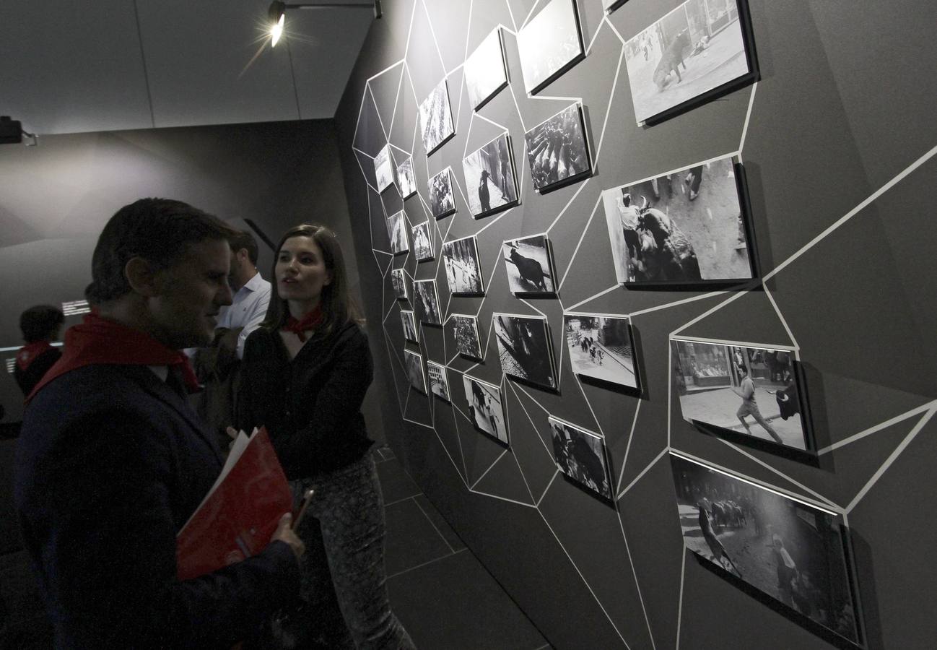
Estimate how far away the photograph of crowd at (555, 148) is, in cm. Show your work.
Edges: (558, 112), (574, 183)
Actual size ≈ 20.0 cm
Size in the image = √((574 - 558)² + (183 - 112)²) = 73 px
Focal length ≈ 490 px
Distance = focal length × actual size / size in the image = 490 × 20.0 / 73 = 134.2 cm
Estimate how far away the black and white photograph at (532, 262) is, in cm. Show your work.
Edges: (524, 237), (535, 297)
Actual size ≈ 19.8 cm
Size in the image = √((535 - 524)² + (297 - 237)²) = 61 px
Distance = focal length × actual size / size in the image = 490 × 19.8 / 61 = 159.0 cm
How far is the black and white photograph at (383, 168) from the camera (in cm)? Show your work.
Edges: (386, 144), (378, 193)
Actual size ≈ 31.8 cm
Size in the image = √((386 - 378)² + (193 - 144)²) = 50 px
Distance = focal length × actual size / size in the image = 490 × 31.8 / 50 = 311.6 cm
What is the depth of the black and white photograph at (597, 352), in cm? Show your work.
Edges: (602, 315), (603, 382)
Actual size ≈ 18.2 cm
Size in the image = √((603 - 602)² + (382 - 315)²) = 67 px
Distance = focal length × actual size / size in the image = 490 × 18.2 / 67 = 133.1 cm
